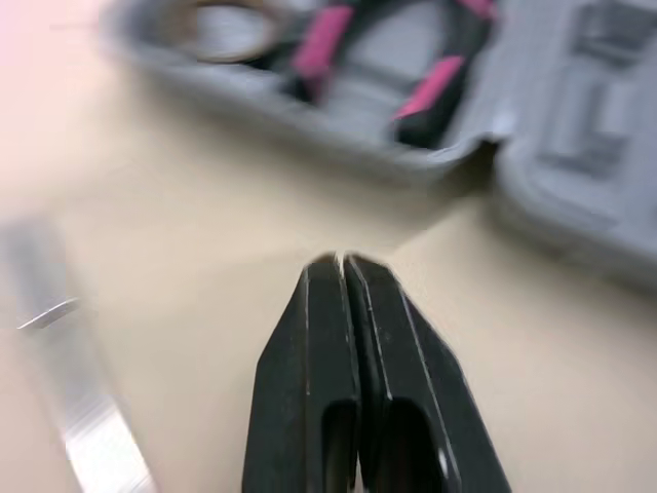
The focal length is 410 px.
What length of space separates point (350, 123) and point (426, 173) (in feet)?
0.09

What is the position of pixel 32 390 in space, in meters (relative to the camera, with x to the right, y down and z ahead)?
(-0.080, 0.039, 0.107)

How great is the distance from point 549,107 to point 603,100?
0.03m

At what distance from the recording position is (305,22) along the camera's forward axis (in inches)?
5.79

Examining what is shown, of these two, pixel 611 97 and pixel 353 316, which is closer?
pixel 353 316

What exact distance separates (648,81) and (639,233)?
6.2cm

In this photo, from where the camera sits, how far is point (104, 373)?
10.8 centimetres

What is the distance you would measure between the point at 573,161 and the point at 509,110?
0.082 ft

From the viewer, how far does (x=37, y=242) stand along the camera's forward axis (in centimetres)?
12.6

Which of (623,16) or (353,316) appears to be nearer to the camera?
(353,316)

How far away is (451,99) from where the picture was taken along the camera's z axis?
12.7 centimetres

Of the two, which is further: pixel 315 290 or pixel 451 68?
pixel 451 68

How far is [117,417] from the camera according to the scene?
103mm

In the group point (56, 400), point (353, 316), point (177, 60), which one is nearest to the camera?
point (353, 316)

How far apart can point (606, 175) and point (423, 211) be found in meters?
0.06

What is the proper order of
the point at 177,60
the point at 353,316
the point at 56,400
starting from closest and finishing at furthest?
the point at 353,316 < the point at 56,400 < the point at 177,60

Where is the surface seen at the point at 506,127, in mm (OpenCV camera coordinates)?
(52, -34, 115)

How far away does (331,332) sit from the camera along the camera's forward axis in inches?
2.52

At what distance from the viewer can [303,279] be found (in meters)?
0.08

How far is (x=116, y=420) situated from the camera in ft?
0.34

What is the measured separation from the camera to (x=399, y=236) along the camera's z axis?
12.0 centimetres

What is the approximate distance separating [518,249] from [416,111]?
0.05 meters

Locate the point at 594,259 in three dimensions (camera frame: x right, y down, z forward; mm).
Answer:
(76, 4, 112)
